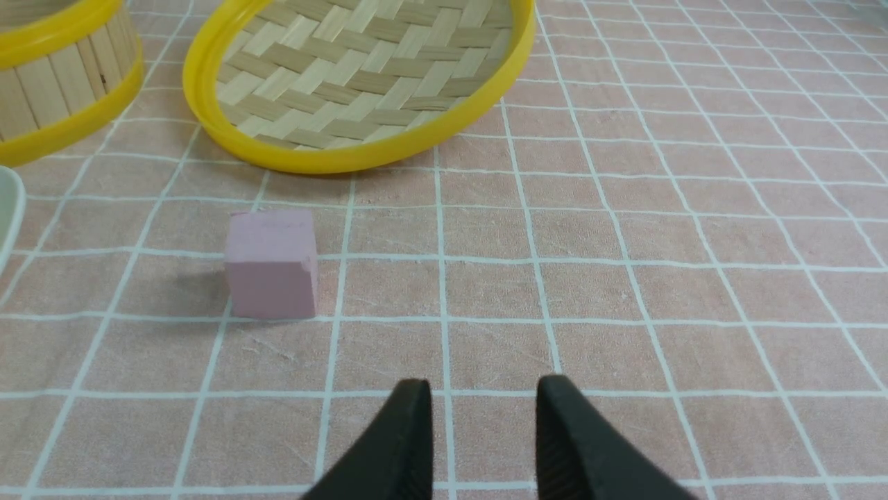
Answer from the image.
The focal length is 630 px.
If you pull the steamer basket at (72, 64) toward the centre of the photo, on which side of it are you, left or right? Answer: Right
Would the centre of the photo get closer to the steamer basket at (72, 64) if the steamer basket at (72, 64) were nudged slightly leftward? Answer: No
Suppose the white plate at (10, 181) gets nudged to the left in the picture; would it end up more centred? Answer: No
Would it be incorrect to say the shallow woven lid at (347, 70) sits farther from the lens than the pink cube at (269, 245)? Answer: No
